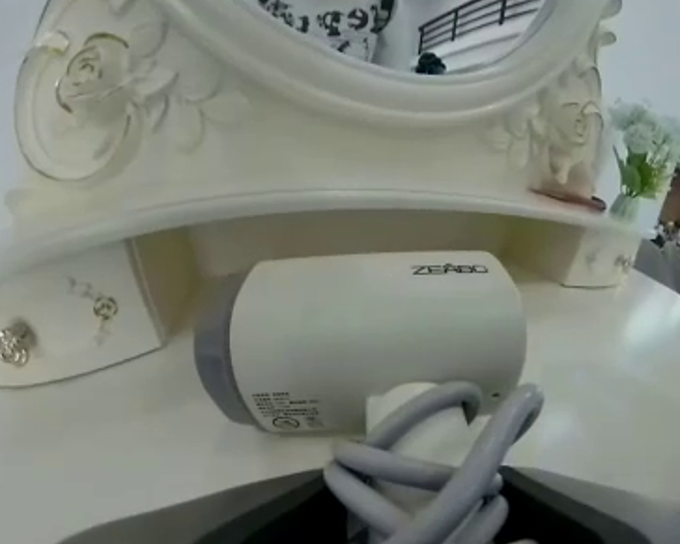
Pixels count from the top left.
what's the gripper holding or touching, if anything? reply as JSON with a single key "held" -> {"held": "hair dryer with a grey cord wrapped around its handle"}
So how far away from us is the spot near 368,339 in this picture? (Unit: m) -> 0.090 metres
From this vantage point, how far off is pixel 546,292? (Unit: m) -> 0.249 metres
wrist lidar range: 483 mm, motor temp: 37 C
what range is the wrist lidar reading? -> The wrist lidar is reading 483 mm.
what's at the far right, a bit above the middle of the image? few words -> pale flowers with green leaves in a vase
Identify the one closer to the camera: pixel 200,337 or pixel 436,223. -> Pixel 200,337
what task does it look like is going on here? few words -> picking up or putting down a hair dryer
